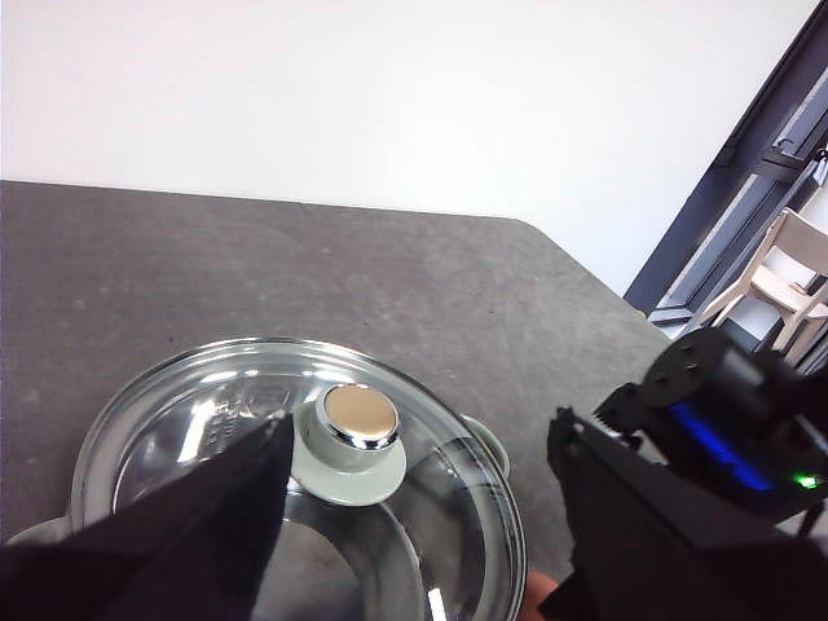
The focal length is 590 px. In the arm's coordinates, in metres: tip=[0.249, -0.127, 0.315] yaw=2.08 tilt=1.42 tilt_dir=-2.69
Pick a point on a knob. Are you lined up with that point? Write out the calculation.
Knob: at (359, 417)
Going straight down, the gripper lands: below the image
Offset right in the image: about 0.006 m
Offset up in the image: about 0.128 m
Image right, in the arm's axes = (cos(yaw), sin(yaw)) = (cos(2.08), sin(2.08)) = (-0.487, 0.873)
Image up, in the arm's axes = (-sin(yaw), cos(yaw)) = (-0.873, -0.487)
Move = offset right * image right + offset up * image up = 0.006 * (-0.487, 0.873) + 0.128 * (-0.873, -0.487) = (-0.115, -0.057) m
Goal = tip + move = (0.249, -0.127) + (-0.115, -0.057) = (0.134, -0.184) m
Length of the move = sqrt((-0.115)^2 + (-0.057)^2) = 0.128 m
Lined up (within 0.02 m)? 0.128 >= 0.02, so no
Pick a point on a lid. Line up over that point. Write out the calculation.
Lid: at (196, 414)
Going straight down, the gripper lands: below the image
Offset right in the image: about -0.077 m
Offset up in the image: about 0.177 m
Image right, in the arm's axes = (cos(yaw), sin(yaw)) = (cos(2.08), sin(2.08)) = (-0.487, 0.873)
Image up, in the arm's axes = (-sin(yaw), cos(yaw)) = (-0.873, -0.487)
Move = offset right * image right + offset up * image up = -0.077 * (-0.487, 0.873) + 0.177 * (-0.873, -0.487) = (-0.117, -0.153) m
Goal = tip + move = (0.249, -0.127) + (-0.117, -0.153) = (0.132, -0.280) m
Length of the move = sqrt((-0.117)^2 + (-0.153)^2) = 0.193 m
Lined up before moving (within 0.02 m)? 0.193 >= 0.02, so no
